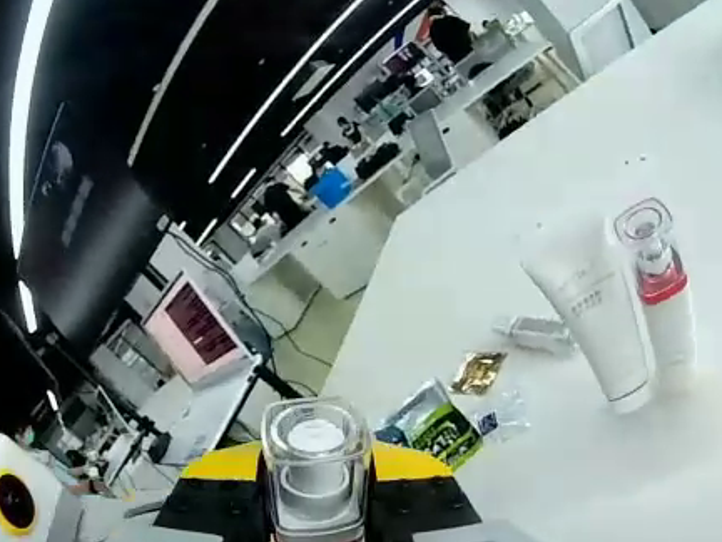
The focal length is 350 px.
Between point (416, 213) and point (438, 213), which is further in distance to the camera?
point (416, 213)

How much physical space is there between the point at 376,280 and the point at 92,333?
765mm

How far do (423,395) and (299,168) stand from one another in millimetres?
5584

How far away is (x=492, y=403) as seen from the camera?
1.194 feet

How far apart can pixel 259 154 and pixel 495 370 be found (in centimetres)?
570.7

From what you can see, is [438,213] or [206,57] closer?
[438,213]

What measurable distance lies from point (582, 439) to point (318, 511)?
0.919 ft

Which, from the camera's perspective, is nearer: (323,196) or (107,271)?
(107,271)

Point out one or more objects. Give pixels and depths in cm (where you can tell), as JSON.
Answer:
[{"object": "red-banded pump bottle", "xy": [657, 283]}, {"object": "green packet", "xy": [432, 419], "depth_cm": 41.1}, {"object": "gold sachet", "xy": [475, 372], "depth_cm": 42.6}, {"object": "white tube", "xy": [587, 313], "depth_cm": 19.2}, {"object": "small silver tube", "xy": [532, 330], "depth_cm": 36.5}]

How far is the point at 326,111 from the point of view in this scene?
223.00 inches

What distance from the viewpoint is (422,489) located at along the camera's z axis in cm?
7.8

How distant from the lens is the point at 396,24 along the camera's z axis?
497.6cm

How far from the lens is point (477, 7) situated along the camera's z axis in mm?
4348

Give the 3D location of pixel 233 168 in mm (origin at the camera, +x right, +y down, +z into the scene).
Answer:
(-2007, -1676, 5249)

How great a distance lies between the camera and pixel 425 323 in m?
0.609

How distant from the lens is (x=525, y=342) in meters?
0.379

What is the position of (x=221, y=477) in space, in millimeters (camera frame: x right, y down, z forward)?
(-36, 56, 79)

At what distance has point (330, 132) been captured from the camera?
5730 millimetres
